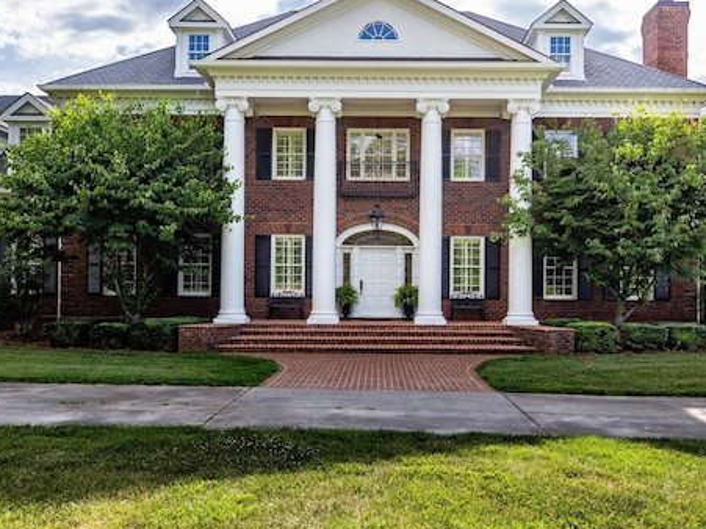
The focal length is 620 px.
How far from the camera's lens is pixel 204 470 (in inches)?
197

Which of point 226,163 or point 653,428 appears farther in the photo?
point 226,163

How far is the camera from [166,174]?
15660mm

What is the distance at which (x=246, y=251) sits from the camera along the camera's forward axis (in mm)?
18722

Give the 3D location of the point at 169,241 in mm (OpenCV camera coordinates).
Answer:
(-4776, -593, 16468)

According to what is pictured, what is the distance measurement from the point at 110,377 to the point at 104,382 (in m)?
0.21

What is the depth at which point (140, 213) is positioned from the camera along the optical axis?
50.5 feet

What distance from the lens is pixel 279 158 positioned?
19.1 meters

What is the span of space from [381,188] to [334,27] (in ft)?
15.7

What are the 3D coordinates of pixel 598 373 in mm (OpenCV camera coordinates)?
(4420, 1955, 10929)

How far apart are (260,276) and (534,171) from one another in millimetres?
8683

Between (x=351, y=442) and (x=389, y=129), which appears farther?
(x=389, y=129)

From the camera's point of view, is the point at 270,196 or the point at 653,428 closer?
the point at 653,428

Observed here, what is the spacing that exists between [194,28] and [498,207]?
11.3 metres

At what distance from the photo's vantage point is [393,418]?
7.28 metres

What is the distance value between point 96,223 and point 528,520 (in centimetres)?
1368

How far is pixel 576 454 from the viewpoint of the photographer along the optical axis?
18.0ft

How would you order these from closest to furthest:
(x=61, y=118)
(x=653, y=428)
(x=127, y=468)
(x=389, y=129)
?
(x=127, y=468)
(x=653, y=428)
(x=61, y=118)
(x=389, y=129)

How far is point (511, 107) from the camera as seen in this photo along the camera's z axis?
1728cm

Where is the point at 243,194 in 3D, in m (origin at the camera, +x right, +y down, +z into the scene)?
(-3.08, -1.97, 17.70)

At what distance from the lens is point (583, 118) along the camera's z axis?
1803cm

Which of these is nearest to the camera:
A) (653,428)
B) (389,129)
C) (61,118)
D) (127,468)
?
(127,468)

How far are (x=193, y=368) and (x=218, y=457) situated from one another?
20.5 ft
